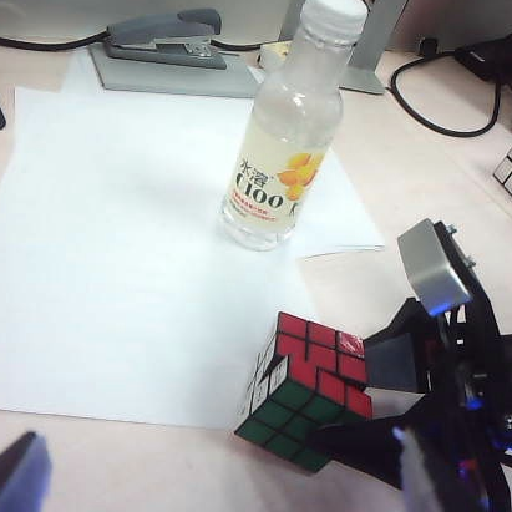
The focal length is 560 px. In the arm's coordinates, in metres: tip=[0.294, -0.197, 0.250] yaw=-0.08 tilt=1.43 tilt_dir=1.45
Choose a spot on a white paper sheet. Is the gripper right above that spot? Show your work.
White paper sheet: at (116, 238)
Spot straight below the gripper: below the picture
Error right in the picture ≈ -0.061 m
Error up in the picture ≈ 0.272 m
Picture right, in the arm's axes = (cos(yaw), sin(yaw)) = (cos(-0.08), sin(-0.08)) = (0.997, -0.080)
Picture up, in the arm's axes = (-sin(yaw), cos(yaw)) = (0.080, 0.997)
Move = error right × picture right + error up × picture up = -0.061 × (0.997, -0.080) + 0.272 × (0.080, 0.997) = (-0.039, 0.276) m
New position = tip + move = (0.294, -0.197) + (-0.039, 0.276) = (0.255, 0.079) m
Length of the move = √((-0.039)² + 0.276²) = 0.279 m
Lined up (within 0.02 m)? 0.279 ≥ 0.02, so no
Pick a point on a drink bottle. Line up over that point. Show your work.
Drink bottle: at (285, 151)
Spot straight below the gripper: below the picture
Error right in the picture ≈ 0.044 m
Error up in the picture ≈ 0.292 m
Picture right, in the arm's axes = (cos(yaw), sin(yaw)) = (cos(-0.08), sin(-0.08)) = (0.997, -0.080)
Picture up, in the arm's axes = (-sin(yaw), cos(yaw)) = (0.080, 0.997)
Move = error right × picture right + error up × picture up = 0.044 × (0.997, -0.080) + 0.292 × (0.080, 0.997) = (0.067, 0.288) m
New position = tip + move = (0.294, -0.197) + (0.067, 0.288) = (0.361, 0.091) m
Length of the move = √(0.067² + 0.288²) = 0.296 m
Already lined up (within 0.02 m)? 0.296 ≥ 0.02, so no
